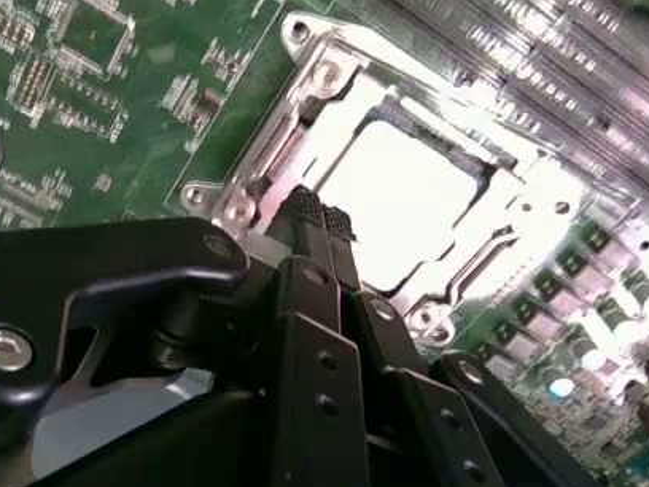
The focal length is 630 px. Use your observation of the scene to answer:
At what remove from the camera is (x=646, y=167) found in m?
0.19

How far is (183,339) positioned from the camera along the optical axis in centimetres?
10.7

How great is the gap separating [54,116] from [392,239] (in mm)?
104

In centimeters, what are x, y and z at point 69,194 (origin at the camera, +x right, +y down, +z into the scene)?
(-7.7, -1.5, 18.5)

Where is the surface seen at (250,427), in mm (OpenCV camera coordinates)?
(-10, 24, 81)

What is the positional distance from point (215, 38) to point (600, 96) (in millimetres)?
104

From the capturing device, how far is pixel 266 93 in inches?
6.89

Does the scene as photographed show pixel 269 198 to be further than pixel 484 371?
Yes

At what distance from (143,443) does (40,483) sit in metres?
0.01

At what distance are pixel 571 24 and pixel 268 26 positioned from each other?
77mm

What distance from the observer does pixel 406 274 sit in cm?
19.7

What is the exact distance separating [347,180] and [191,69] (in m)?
0.05

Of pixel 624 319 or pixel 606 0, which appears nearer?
pixel 606 0

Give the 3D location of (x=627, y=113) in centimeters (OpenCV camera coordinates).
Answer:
(8.2, -3.5, 18.2)

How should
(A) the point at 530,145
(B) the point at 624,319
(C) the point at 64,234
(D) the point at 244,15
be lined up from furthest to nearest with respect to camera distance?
(B) the point at 624,319 > (A) the point at 530,145 > (D) the point at 244,15 > (C) the point at 64,234

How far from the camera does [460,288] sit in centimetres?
20.4

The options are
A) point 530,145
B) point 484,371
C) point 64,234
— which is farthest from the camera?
point 530,145

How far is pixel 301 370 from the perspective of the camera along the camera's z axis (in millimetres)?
86

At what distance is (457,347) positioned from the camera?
220 mm

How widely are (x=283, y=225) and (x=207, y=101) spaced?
0.163 feet

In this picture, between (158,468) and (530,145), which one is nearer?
(158,468)

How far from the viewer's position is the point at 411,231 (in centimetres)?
18.9

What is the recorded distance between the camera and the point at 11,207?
186 mm
